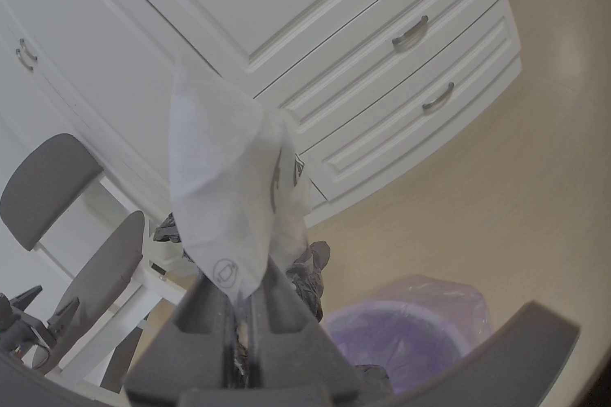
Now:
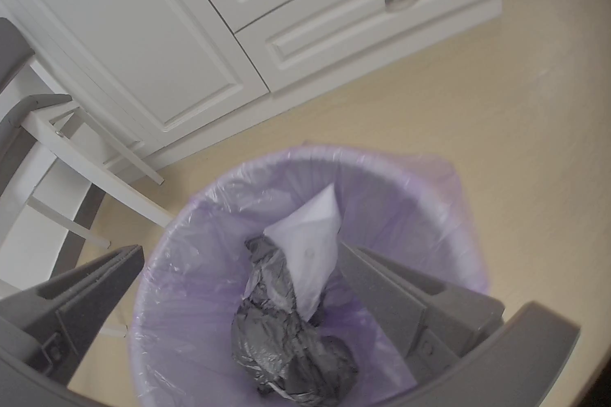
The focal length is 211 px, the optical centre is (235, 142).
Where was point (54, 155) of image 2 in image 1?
[159, 297]
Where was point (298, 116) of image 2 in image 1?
[354, 218]
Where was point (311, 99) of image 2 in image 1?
[364, 199]
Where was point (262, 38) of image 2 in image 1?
[319, 159]
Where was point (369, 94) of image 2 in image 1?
[417, 192]
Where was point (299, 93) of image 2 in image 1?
[353, 197]
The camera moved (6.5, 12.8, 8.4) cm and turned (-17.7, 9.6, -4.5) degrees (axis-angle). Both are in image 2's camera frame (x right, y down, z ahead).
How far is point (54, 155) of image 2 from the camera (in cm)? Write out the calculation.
Same point in image 1: (159, 297)
Lens distortion: too large to triangulate
Estimated depth ≈ 24.5 cm
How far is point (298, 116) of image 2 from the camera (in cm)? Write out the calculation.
Same point in image 1: (354, 218)
Lens distortion: too large to triangulate
Estimated depth ≈ 55.6 cm
